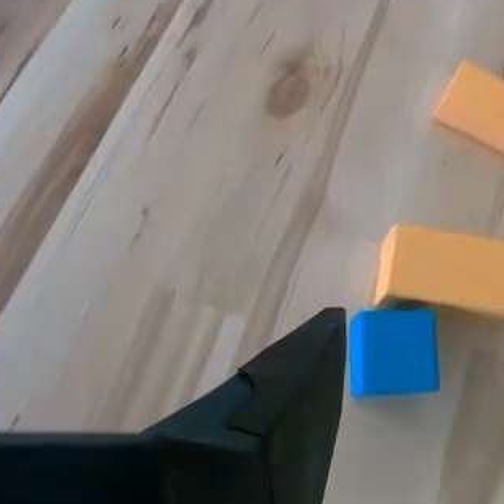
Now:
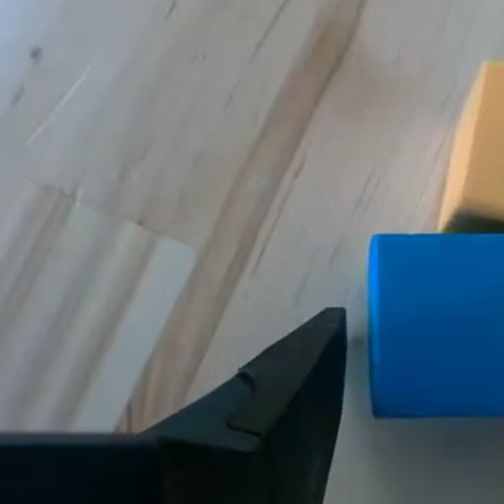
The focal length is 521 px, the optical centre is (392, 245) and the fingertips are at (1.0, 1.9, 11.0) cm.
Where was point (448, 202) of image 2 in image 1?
[380, 289]
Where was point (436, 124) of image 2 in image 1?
[370, 242]
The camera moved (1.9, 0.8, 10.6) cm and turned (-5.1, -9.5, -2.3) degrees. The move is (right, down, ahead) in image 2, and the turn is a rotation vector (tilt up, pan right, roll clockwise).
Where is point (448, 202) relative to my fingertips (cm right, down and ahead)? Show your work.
Match in image 1: (380, 289)
Lens distortion: small
With the camera's turn undone = (380, 289) rotated by (5.1, 9.5, 2.3) degrees = (466, 244)
Disparity in y = 244 - 202 = 42 px
Pixels from centre = 244 - 245 = -1 px
Depth = (focal length * move down - pixels from centre * move ahead) / disparity = (521 * 0.8 - (-1) * 10.6) / 42 = (416.8 - (-10.6)) / 42 = 427.4 / 42 = 10.2 cm
Right of the camera = (x - centre x) * depth / focal length = (448 - 392) * 10.2 / 521 = 1.1 cm
Down from the camera = (y - centre y) * depth / focal length = (202 - 245) * 10.2 / 521 = -0.8 cm
From the fingertips = (right, down, depth) - fingertips = (1.1, -0.8, 10.2) - (1.0, 1.9, 11.0) = (0.1, -2.7, -0.8) cm
Would the fingertips close on that exact spot? no
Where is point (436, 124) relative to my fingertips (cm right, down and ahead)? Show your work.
Match in image 1: (370, 242)
Lens distortion: small
With the camera's turn undone = (370, 242) rotated by (5.1, 9.5, 2.3) degrees = (458, 196)
Disparity in y = 196 - 124 = 72 px
Pixels from centre = 196 - 245 = -49 px
Depth = (focal length * move down - pixels from centre * move ahead) / disparity = (521 * 0.8 - (-49) * 10.6) / 72 = (416.8 - (-519.4)) / 72 = 936.2 / 72 = 13.0 cm
Right of the camera = (x - centre x) * depth / focal length = (436 - 392) * 13.0 / 521 = 1.1 cm
Down from the camera = (y - centre y) * depth / focal length = (124 - 245) * 13.0 / 521 = -3.0 cm
From the fingertips = (right, down, depth) - fingertips = (1.1, -3.0, 13.0) - (1.0, 1.9, 11.0) = (0.1, -4.9, 2.0) cm
Would the fingertips close on that exact spot? no
